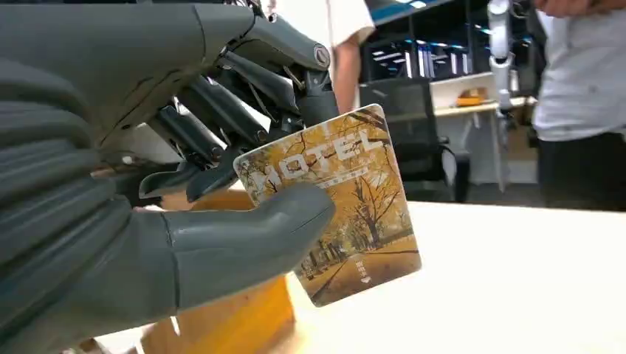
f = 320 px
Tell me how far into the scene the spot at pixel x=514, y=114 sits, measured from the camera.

Approx. 183 centimetres

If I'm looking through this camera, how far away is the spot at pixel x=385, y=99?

Approx. 159 centimetres

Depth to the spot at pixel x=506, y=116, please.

Approx. 176 centimetres

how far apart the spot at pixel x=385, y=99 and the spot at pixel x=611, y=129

Approx. 109 centimetres

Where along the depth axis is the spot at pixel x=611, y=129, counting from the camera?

Approx. 56 centimetres

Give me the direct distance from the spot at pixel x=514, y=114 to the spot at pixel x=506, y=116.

Approx. 11 centimetres

